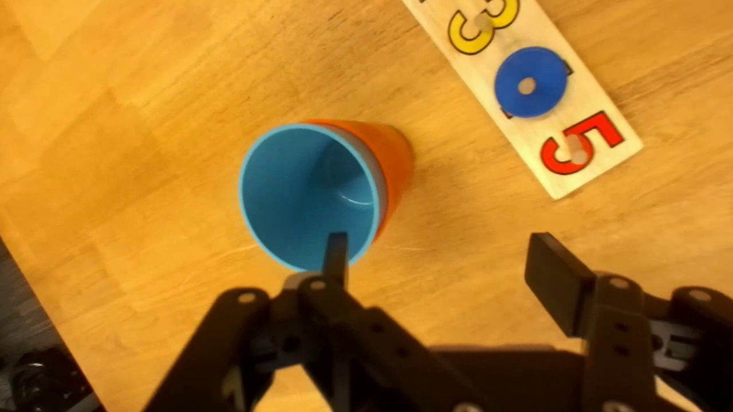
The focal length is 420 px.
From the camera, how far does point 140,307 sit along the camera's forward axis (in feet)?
1.45

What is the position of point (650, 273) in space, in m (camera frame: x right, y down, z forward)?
(0.172, 0.040, 0.256)

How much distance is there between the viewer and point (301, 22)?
0.947ft

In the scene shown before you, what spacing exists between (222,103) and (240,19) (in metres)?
0.07

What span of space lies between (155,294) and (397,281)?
0.26 m

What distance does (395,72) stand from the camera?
27.5 centimetres

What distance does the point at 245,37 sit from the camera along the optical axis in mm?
307

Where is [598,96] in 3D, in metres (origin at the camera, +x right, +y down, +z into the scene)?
(0.125, -0.061, 0.228)

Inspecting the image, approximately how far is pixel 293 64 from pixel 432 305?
0.20m

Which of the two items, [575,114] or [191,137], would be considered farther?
[191,137]

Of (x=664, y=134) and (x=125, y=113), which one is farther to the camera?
(x=125, y=113)

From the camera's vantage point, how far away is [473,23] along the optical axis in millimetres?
239

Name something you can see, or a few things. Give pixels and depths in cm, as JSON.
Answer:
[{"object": "empty blue cup", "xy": [298, 195], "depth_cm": 25.3}, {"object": "blue disc", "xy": [531, 82], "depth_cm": 22.7}, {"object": "orange cup", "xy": [399, 160], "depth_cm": 24.3}]

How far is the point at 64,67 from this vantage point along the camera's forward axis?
15.15 inches

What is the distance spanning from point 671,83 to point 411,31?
147mm

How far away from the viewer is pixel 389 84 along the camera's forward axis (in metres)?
0.28

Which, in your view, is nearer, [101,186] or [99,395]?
[101,186]

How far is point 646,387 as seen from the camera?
0.242 feet
